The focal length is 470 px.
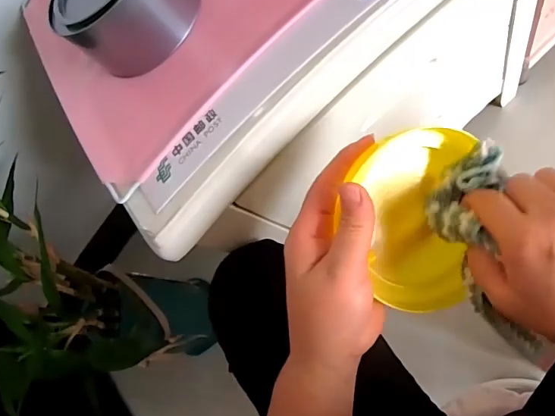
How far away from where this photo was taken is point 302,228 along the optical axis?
0.261 meters

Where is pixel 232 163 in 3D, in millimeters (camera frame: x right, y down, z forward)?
(-29, -28, 297)

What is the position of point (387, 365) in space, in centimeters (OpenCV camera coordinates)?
(10.0, 15.2, 42.1)

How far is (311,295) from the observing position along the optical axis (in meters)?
0.247

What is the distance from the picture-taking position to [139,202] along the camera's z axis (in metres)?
0.311

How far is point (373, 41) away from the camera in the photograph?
30.6cm

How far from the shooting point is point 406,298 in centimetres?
28.8

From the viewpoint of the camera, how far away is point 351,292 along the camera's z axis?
0.245m

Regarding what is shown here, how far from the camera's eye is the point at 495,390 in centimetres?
47.9

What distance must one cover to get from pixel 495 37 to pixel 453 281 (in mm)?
330

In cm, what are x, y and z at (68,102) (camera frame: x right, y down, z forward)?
(-18.0, -8.5, 35.6)

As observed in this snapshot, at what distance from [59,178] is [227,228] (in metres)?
0.538

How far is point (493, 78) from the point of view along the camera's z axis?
0.581 m

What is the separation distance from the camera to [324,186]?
0.261 metres

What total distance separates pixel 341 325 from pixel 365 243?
4.7 centimetres
